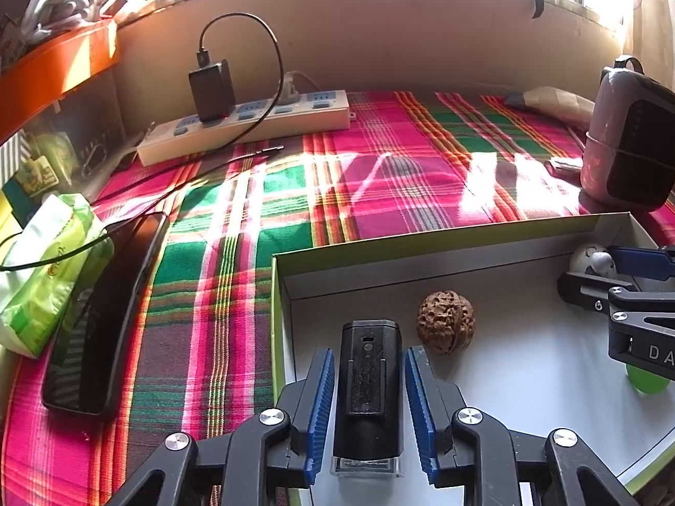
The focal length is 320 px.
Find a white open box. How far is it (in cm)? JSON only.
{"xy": [421, 242], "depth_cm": 15.5}
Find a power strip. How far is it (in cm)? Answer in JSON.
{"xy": [246, 123], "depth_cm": 28.6}
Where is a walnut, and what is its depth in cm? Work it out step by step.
Pixel: (445, 322)
Edges: (445, 290), (445, 355)
Size in the image = 355 - 290 = 65 px
Actual size ≈ 2.9 cm
Depth = focal length · actual size / size in the image = 320 · 2.9 / 65 = 14.3 cm
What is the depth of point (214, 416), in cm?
12.5
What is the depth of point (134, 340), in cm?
14.8
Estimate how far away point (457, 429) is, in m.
0.074
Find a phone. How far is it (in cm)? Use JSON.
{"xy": [106, 311], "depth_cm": 15.0}
